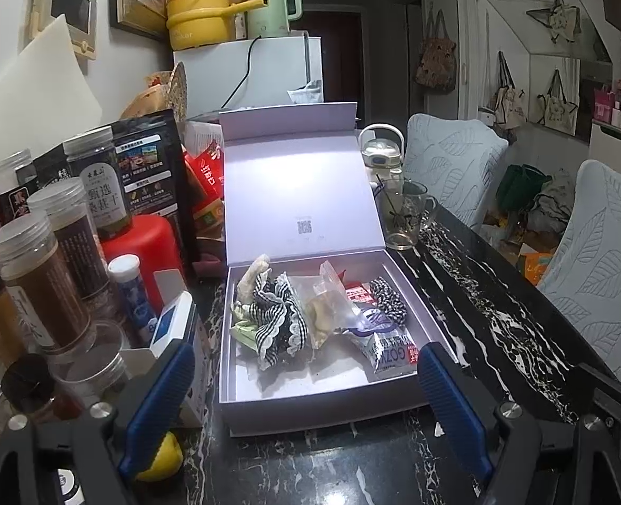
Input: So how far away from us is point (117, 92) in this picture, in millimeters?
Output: Close to 639 mm.
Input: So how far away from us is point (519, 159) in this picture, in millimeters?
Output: Close to 1975 mm.
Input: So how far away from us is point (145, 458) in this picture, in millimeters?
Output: Close to 66 mm.
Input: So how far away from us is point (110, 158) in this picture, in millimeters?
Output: Close to 278 mm.
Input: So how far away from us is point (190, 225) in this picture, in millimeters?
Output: Close to 465 mm.
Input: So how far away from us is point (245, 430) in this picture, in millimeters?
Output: Close to 266 mm.
